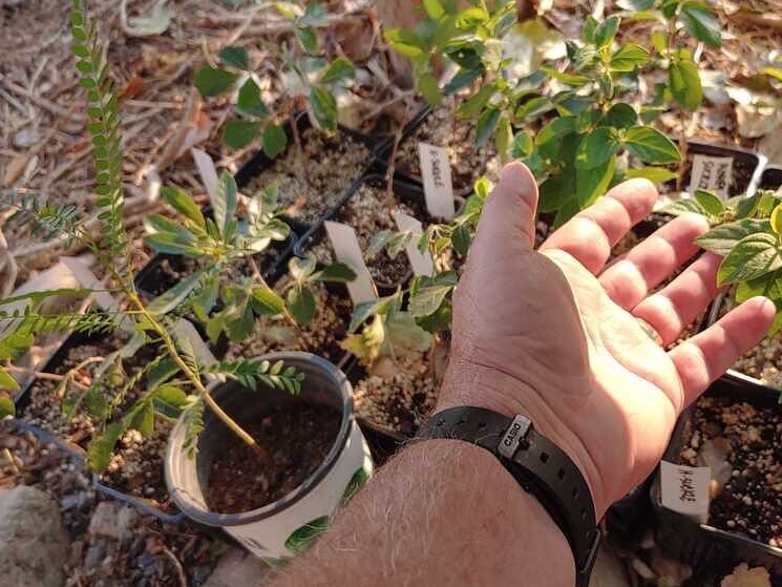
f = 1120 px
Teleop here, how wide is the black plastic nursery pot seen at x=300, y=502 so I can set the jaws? 9.7 centimeters.
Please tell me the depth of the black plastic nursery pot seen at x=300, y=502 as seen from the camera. 53.8 centimeters.
